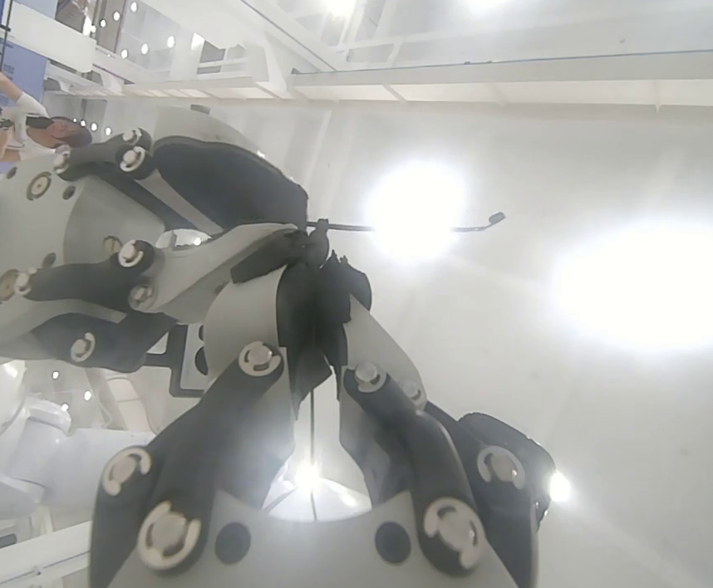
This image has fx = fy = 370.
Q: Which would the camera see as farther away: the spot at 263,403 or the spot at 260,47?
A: The spot at 260,47
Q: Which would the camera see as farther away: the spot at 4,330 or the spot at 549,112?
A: The spot at 549,112
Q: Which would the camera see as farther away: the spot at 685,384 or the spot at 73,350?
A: The spot at 685,384
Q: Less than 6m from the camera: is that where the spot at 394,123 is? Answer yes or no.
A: Yes
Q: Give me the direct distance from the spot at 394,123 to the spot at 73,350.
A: Approximately 3.45m
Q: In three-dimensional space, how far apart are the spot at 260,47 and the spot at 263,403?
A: Approximately 3.63m
